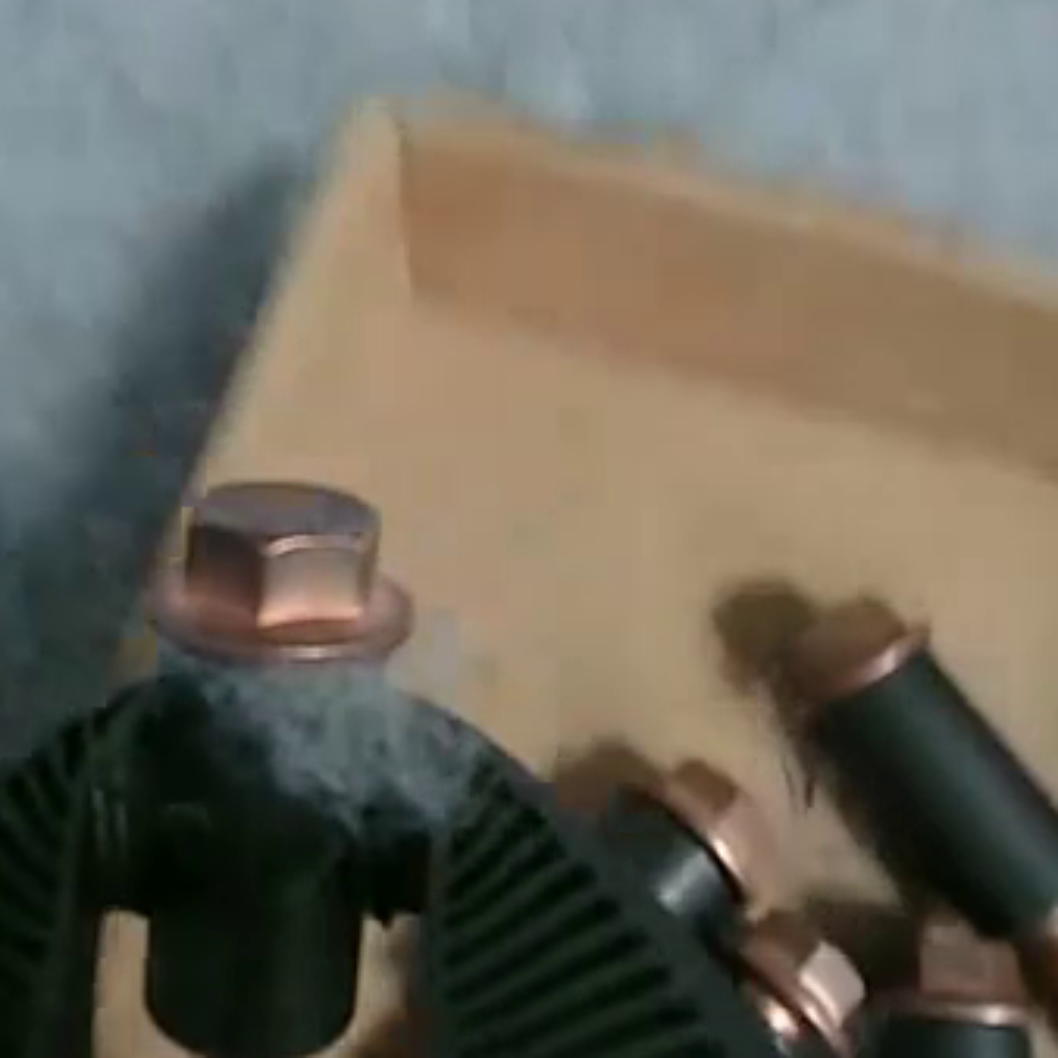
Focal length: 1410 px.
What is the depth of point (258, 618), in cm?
11.1
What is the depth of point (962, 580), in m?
0.209
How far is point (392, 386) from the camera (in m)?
0.220
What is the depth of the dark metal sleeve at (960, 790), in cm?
18.2
